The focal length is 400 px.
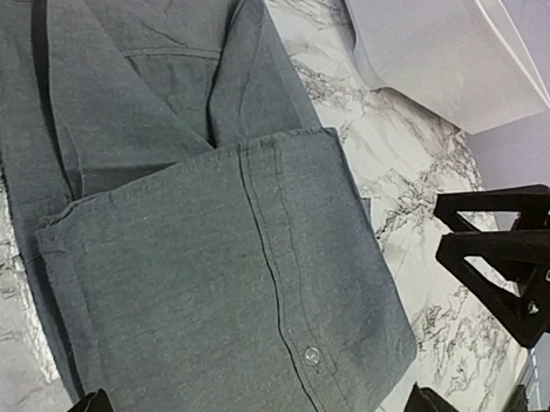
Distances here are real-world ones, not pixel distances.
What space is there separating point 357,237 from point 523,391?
0.508m

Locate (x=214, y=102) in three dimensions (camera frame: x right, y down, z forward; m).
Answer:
(-0.044, -0.074, 0.277)

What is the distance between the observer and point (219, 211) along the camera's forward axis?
0.222 metres

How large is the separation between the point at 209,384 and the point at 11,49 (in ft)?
0.730

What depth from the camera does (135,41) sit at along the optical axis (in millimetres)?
242

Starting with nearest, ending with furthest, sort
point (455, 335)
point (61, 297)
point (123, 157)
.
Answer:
point (61, 297) → point (123, 157) → point (455, 335)

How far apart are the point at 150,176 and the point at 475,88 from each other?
422mm

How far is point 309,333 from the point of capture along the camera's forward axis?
247 millimetres

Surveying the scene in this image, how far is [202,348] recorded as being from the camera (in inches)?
7.78

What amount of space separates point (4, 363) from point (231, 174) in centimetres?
16.5

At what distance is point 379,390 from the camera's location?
0.902ft

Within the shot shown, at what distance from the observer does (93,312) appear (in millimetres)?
164

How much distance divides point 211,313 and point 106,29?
18.9cm

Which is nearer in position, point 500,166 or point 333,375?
point 333,375

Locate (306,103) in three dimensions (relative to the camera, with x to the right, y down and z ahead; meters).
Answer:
(0.028, -0.090, 0.341)

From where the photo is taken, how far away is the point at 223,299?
0.210 metres

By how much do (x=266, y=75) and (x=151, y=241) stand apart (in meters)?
0.176

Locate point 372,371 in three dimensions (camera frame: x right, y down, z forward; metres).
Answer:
(0.073, 0.122, 0.271)

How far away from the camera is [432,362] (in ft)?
1.223

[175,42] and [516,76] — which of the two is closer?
[175,42]

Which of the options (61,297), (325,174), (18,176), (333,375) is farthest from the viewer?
(325,174)

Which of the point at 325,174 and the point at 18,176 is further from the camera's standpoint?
the point at 325,174

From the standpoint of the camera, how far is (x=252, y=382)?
0.211m
